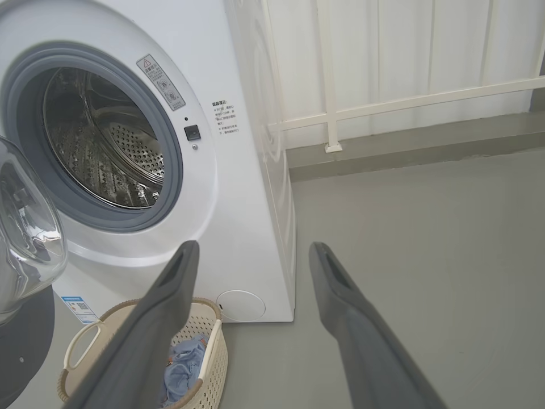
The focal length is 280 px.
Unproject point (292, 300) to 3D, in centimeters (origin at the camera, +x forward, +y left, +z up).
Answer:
(62.8, -4.4, -21.9)

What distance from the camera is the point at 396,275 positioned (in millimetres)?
735

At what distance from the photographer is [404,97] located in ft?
4.188

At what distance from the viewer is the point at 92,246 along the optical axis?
58.1 centimetres

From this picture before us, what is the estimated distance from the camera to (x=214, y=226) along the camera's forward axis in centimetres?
50.5

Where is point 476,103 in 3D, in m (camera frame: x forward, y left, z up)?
(1.341, -0.897, 0.443)

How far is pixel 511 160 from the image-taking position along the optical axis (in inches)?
44.34

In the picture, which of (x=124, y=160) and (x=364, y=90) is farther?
(x=364, y=90)

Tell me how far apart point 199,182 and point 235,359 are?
400 millimetres

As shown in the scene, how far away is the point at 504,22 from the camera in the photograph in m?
1.127

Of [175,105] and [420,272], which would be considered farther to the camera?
[420,272]

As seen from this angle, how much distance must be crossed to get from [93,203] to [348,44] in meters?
1.132

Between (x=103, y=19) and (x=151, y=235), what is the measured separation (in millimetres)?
366

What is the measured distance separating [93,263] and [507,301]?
90.6cm

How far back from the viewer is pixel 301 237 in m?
0.944

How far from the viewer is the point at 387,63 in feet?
4.011

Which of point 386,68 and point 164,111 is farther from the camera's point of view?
point 386,68

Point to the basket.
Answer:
(209, 318)
